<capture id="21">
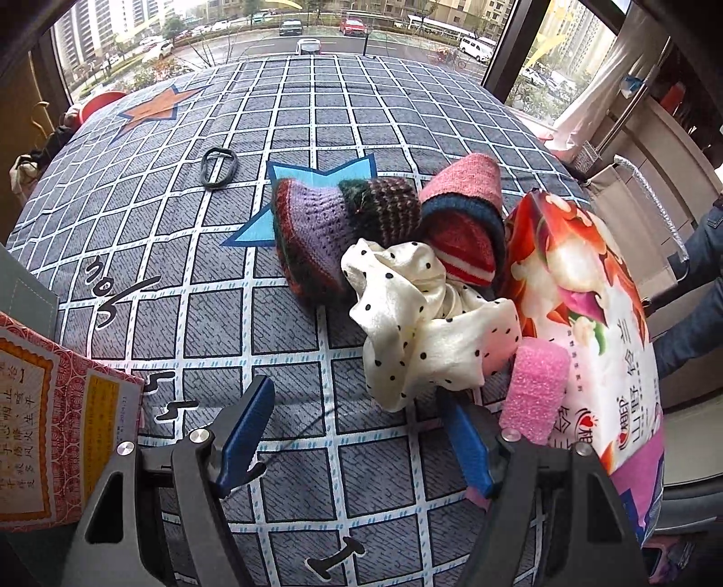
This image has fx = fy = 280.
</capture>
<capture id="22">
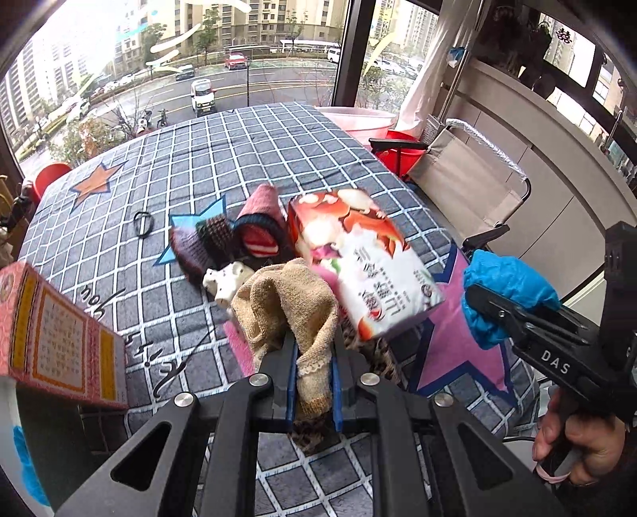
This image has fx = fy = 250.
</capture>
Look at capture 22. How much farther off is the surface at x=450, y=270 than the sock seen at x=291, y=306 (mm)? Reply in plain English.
Subtracting the depth of the sock seen at x=291, y=306 from that of the surface at x=450, y=270 gives 171 mm.

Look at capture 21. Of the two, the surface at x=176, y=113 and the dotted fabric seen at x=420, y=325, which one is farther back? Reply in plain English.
Comparing the surface at x=176, y=113 with the dotted fabric seen at x=420, y=325, the object at greater depth is the surface at x=176, y=113.

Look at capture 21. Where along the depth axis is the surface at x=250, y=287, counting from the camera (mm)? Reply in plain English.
Looking through the camera, the surface at x=250, y=287 is about 144 mm away.

